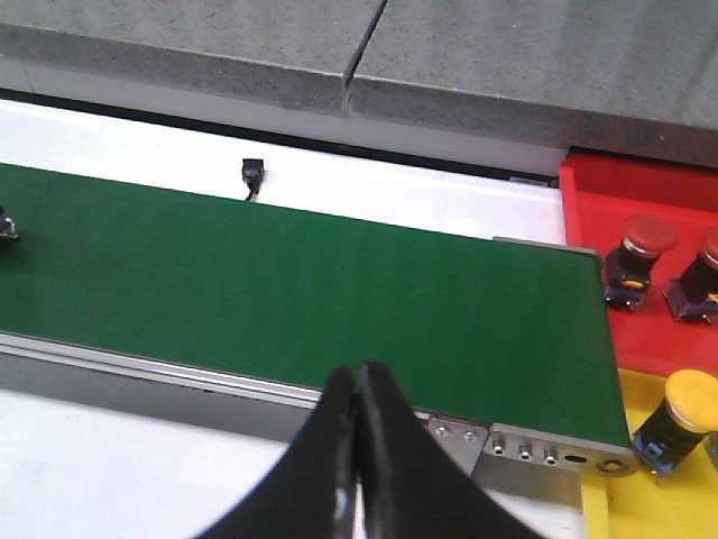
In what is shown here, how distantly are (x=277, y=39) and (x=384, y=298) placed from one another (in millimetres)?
328

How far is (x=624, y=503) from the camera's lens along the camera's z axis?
0.34 meters

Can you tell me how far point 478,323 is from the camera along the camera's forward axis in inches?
13.86

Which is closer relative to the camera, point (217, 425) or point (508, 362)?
point (508, 362)

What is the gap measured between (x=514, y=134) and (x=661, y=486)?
31.8cm

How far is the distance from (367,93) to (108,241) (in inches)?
10.70

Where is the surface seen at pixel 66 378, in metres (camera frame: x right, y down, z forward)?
(-0.184, 0.078, 0.354)

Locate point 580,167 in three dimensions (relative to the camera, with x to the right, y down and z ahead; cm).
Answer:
(21.9, -8.6, 54.1)

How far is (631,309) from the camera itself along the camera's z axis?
0.44 m

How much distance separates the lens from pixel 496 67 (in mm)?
542

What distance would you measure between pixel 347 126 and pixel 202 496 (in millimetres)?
374

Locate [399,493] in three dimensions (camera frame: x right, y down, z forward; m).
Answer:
(0.006, 0.029, 0.069)

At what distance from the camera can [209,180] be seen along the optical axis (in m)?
0.55

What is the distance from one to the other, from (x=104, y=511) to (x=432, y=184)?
394mm

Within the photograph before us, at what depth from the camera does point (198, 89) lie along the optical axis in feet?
1.86

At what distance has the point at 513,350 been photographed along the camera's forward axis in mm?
339

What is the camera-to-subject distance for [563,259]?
1.293ft

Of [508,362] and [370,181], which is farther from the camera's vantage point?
[370,181]

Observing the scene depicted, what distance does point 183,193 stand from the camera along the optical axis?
427 millimetres

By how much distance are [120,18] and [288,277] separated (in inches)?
15.03

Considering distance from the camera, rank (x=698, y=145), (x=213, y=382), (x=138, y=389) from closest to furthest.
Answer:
1. (x=213, y=382)
2. (x=138, y=389)
3. (x=698, y=145)

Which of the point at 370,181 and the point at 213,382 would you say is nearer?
the point at 213,382

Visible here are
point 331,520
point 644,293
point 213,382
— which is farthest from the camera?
point 644,293
